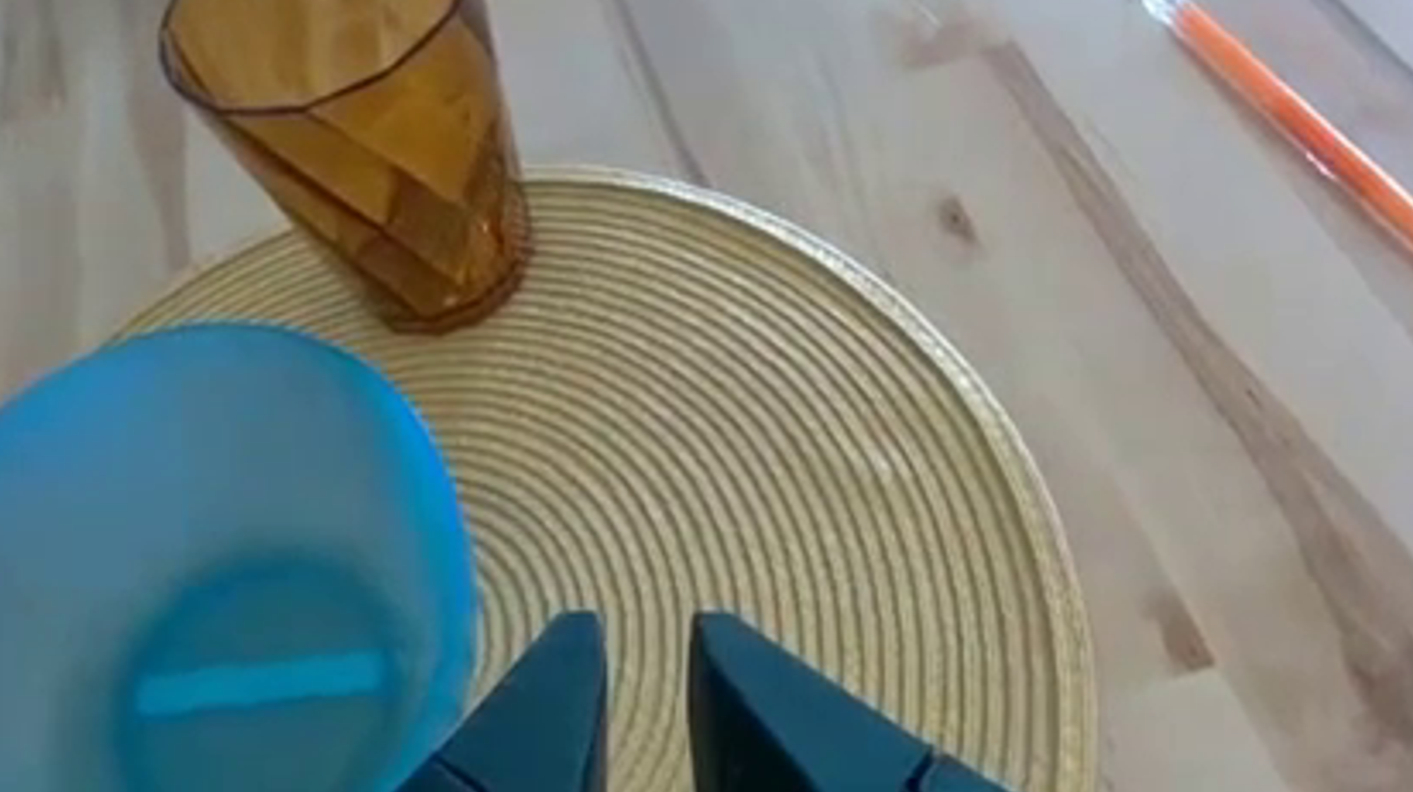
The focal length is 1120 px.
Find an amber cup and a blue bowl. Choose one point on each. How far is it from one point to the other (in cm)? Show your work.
Amber cup: at (327, 25), depth ≈ 33.7 cm
Blue bowl: at (149, 663), depth ≈ 33.6 cm
Offset in the image plane ≈ 20.0 cm
Depth offset = 33.7 − 33.6 = 0.1 cm
Total distance = √(offset in the image plane² + depth offset²) = √(20.0² + 0.1²) = 20.0 cm
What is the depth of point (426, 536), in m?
0.273
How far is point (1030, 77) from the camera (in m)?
0.371
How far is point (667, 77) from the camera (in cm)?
41.1
